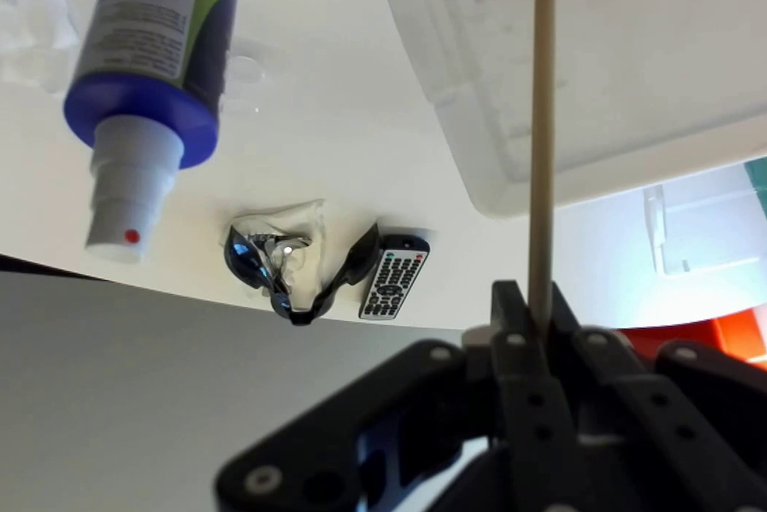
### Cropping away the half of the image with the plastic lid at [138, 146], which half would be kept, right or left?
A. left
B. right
B.

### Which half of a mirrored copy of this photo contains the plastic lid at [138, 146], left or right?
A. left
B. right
B.

